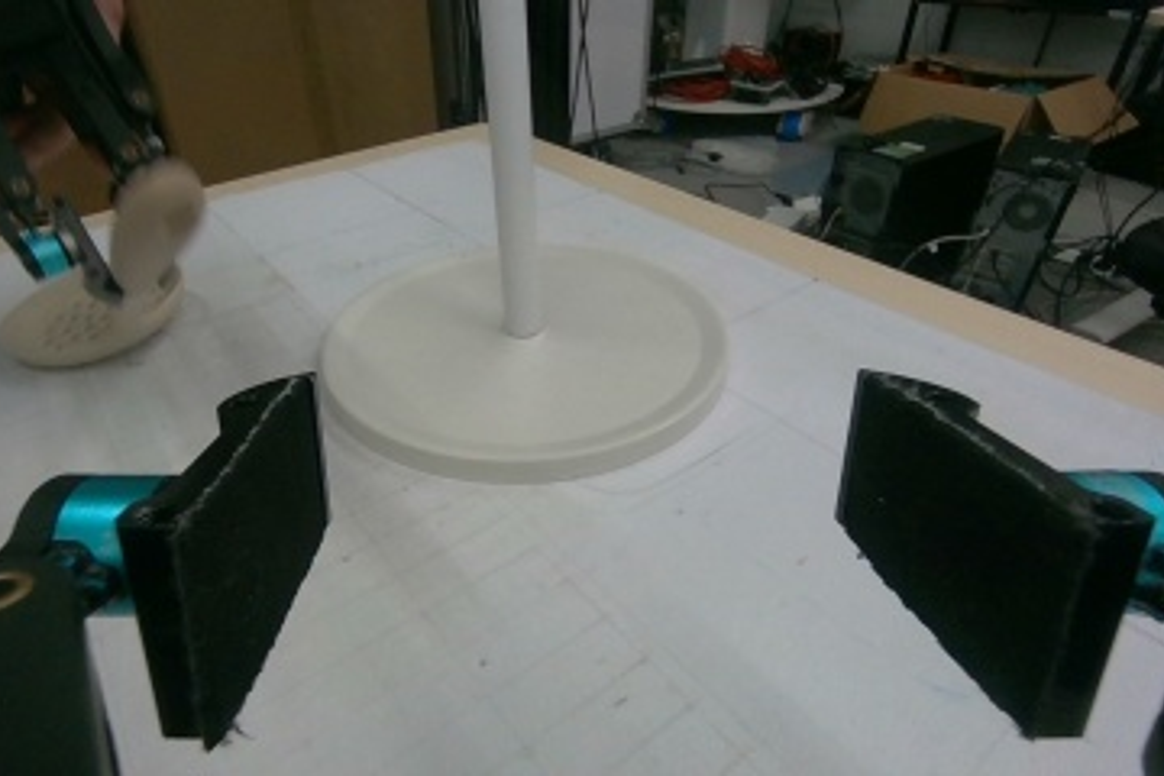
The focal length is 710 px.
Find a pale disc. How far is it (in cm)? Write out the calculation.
Location: (483, 405)
Endpoints: (321, 365), (725, 365)
Size in pixels = 725 - 321 = 404 px
Actual size ≈ 19.8 cm
Distance = focal length × actual size / size in pixels = 710 × 19.8 / 404 = 34.8 cm
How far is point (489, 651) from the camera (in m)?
0.23
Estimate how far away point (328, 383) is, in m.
0.34
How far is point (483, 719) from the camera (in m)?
0.21
